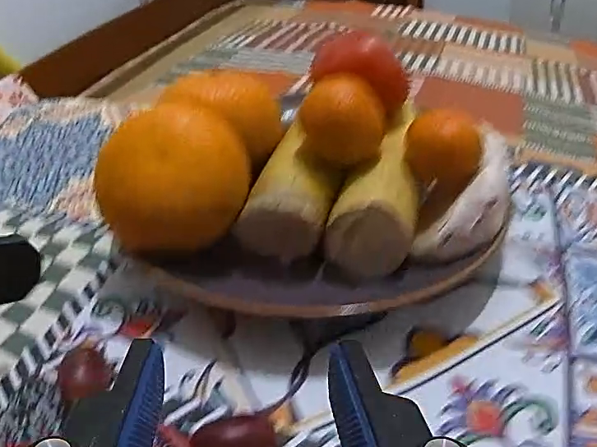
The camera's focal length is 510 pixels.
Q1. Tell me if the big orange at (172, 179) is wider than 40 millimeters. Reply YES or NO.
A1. YES

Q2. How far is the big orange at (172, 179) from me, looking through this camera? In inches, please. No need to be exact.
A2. The distance from the camera to the big orange at (172, 179) is 7 inches.

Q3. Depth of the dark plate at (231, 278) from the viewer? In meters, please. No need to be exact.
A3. The distance between the lens and the dark plate at (231, 278) is 0.21 meters.

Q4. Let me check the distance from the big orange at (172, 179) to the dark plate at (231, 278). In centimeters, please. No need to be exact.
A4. distance from the big orange at (172, 179) to the dark plate at (231, 278) is roughly 5 centimeters

